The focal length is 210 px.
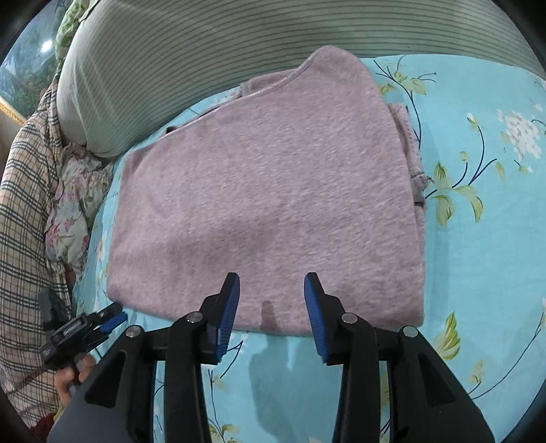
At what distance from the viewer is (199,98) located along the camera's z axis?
303 millimetres

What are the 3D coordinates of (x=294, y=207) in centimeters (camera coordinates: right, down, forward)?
(1.7, -1.2, 16.7)

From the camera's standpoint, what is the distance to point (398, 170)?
130 mm

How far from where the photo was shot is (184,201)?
0.234m

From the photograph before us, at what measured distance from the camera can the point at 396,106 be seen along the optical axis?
0.516 ft

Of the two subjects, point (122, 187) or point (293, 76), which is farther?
point (122, 187)

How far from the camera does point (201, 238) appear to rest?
0.202m

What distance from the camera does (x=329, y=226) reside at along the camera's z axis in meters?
0.151

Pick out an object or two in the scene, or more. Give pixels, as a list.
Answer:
- flowered cloth (74,191)
- grey-green striped bolster (239,38)

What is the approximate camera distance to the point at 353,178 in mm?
151

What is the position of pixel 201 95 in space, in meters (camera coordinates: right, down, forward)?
(-0.125, -0.219, 0.297)

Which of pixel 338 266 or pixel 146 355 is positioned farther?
pixel 338 266

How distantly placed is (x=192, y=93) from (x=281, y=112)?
0.202 meters

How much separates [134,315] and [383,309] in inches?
12.33

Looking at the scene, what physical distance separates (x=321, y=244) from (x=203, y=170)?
16.6 centimetres

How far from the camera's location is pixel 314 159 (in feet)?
0.564

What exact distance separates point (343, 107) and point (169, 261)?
250 mm

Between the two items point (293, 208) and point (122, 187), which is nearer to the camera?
point (293, 208)
